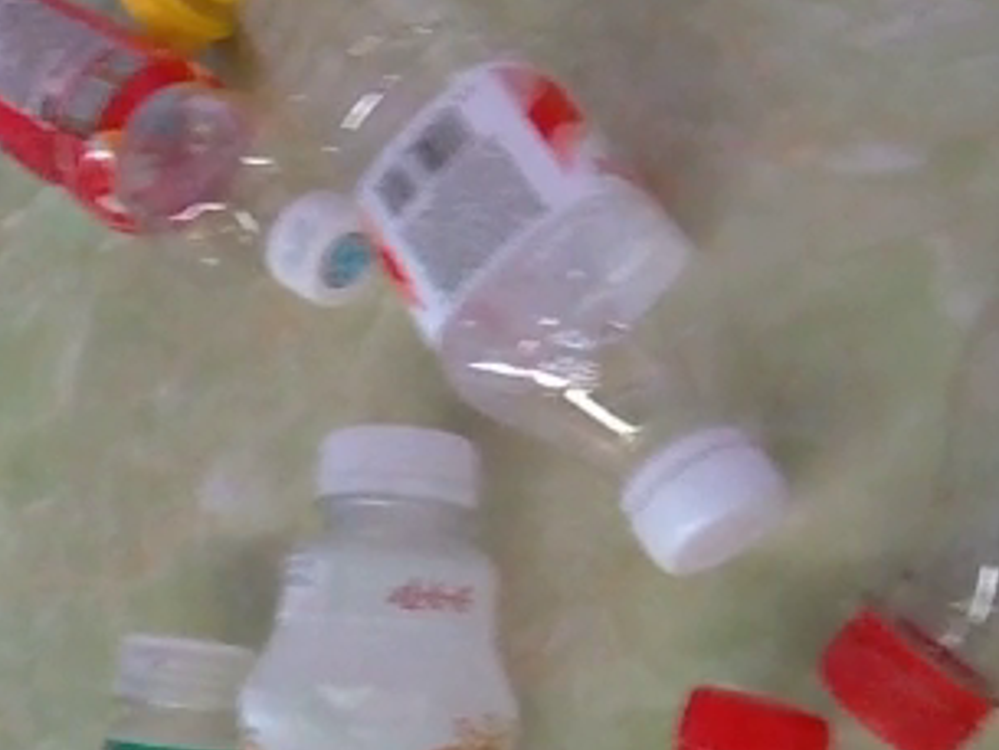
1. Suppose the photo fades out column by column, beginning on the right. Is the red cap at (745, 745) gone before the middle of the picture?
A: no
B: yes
B
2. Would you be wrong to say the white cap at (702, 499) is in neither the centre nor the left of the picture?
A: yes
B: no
B
